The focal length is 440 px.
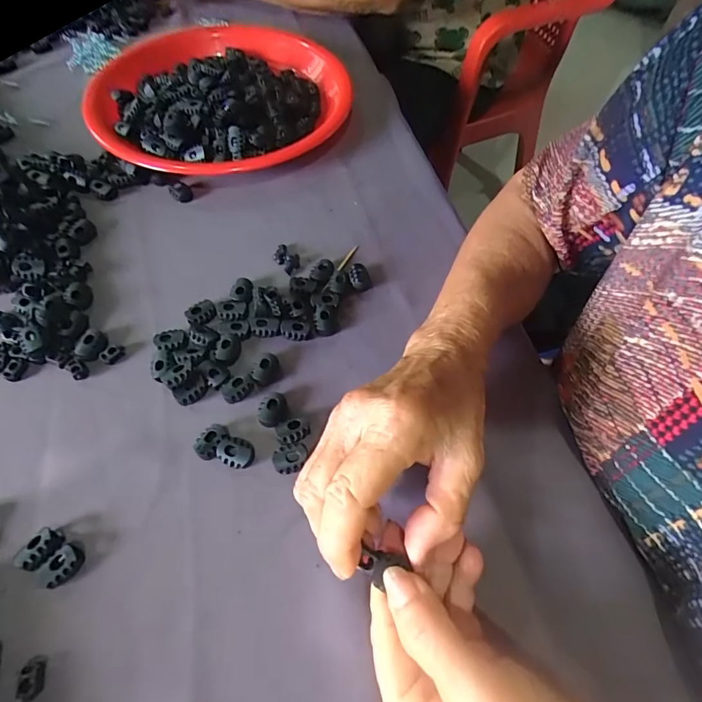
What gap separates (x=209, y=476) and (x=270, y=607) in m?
0.08

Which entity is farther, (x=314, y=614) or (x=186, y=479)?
(x=186, y=479)

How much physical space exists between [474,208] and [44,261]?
1.10 meters

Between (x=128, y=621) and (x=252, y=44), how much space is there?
55.1 centimetres

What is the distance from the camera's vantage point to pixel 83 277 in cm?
33.8

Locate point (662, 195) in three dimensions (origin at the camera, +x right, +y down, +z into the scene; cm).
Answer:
(15.4, -7.7, 21.7)

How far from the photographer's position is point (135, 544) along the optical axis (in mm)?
249

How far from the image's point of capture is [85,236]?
35.9 centimetres

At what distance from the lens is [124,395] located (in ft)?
0.96

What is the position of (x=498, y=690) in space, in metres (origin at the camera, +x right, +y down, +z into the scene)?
(0.053, 0.122, 0.157)

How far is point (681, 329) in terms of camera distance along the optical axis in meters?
0.21

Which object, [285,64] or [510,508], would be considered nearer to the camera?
[510,508]

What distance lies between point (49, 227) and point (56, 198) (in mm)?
28

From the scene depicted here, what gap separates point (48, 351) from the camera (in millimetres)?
299

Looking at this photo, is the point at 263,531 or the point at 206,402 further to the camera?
the point at 206,402

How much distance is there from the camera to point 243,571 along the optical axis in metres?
0.24

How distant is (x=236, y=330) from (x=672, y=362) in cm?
25.9

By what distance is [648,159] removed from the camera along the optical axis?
226 mm

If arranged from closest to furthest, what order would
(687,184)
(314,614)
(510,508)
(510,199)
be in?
(687,184), (314,614), (510,508), (510,199)

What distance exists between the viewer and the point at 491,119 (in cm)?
77.2

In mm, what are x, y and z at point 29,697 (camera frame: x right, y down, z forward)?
(-152, 164, 207)

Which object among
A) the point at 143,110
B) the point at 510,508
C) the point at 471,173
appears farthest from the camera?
the point at 471,173

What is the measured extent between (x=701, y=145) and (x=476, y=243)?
133 millimetres
